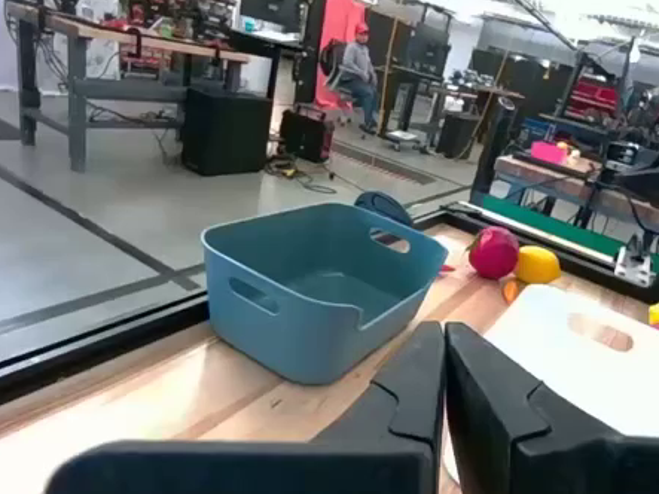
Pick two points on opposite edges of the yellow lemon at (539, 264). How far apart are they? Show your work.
Actual span: about 5.6 cm
Edge pixels: (516, 264), (558, 264)
Span in the image = 558 - 516 = 42 px
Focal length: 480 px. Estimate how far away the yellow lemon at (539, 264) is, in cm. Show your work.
Distance from the camera = focal length * actual span / span in the image = 480 * 5.6 / 42 = 64.0 cm
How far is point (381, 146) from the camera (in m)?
4.99
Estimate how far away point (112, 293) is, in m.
1.96
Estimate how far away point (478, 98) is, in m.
4.70
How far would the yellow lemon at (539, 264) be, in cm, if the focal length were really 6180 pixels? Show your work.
Distance from the camera = focal length * actual span / span in the image = 6180 * 5.6 / 42 = 824.0 cm
